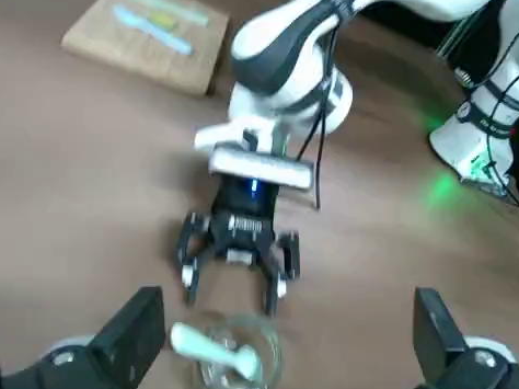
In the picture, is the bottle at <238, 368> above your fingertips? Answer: No.
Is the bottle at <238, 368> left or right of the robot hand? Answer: Left, I think.
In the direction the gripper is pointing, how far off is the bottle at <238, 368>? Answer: About 0.225 metres along the axis.
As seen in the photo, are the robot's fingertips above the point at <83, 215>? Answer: No.
